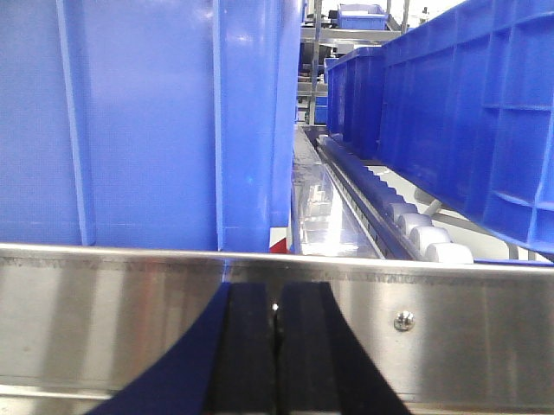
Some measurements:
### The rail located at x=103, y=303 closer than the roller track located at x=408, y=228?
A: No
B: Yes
B

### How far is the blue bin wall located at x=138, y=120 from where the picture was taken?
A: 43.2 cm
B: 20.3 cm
B

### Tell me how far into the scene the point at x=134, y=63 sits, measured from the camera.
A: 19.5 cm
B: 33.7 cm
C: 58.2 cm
A

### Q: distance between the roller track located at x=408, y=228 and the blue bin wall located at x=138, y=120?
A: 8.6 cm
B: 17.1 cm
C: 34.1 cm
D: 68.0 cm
B

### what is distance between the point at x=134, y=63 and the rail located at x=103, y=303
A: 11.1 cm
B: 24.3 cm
A

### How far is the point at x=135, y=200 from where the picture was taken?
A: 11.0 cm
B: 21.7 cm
B

